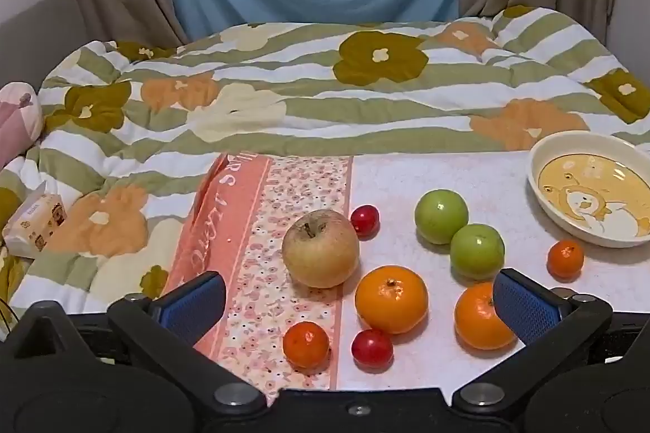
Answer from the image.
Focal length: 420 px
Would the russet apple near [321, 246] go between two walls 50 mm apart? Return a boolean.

False

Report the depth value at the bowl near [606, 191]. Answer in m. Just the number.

0.453

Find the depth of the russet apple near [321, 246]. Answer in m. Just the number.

0.358

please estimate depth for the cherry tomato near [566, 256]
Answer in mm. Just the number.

362

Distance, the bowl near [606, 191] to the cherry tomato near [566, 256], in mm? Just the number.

153

